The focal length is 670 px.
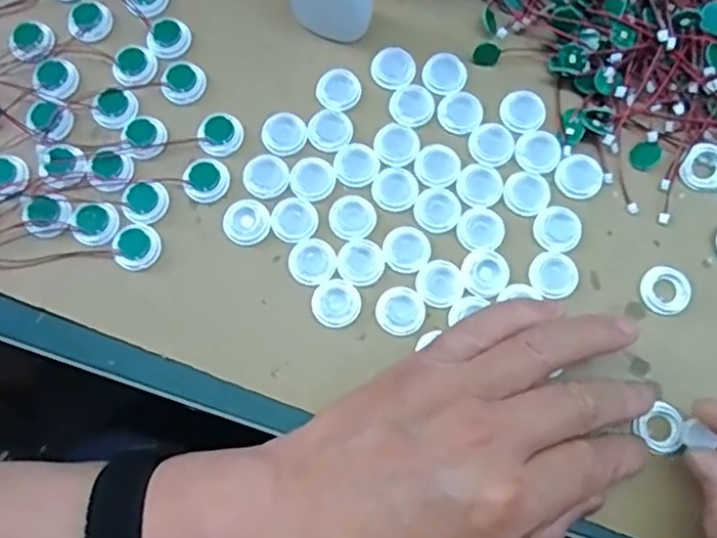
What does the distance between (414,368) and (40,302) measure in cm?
18.2

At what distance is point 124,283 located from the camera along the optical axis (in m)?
0.325

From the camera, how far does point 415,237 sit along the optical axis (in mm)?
328

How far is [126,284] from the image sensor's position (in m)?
0.326

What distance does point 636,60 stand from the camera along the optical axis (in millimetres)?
338

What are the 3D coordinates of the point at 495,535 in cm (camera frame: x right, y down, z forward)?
(4.9, 9.6, 24.4)

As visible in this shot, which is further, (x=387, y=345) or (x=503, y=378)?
(x=387, y=345)

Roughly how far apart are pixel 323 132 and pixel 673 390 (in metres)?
0.208

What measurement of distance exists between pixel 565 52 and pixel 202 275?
0.214 meters

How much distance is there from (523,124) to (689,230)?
0.097 m

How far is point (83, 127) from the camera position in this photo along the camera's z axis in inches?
13.56

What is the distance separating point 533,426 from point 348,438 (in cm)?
7.4

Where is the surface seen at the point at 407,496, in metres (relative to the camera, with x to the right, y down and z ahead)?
(0.018, 0.085, 0.251)

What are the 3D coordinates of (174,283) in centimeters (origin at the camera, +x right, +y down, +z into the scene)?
(-8.9, 0.7, 32.7)

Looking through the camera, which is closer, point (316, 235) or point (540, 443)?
point (540, 443)

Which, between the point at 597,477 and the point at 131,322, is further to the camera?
the point at 131,322

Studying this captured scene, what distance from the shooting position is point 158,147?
34.0 cm

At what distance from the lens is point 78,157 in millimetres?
332

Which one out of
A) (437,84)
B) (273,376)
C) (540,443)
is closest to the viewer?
(540,443)

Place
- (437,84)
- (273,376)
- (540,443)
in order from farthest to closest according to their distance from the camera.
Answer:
(437,84), (273,376), (540,443)

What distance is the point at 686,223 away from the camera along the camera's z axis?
0.333 meters

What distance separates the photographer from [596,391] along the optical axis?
0.900 ft

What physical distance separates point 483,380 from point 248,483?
0.342ft
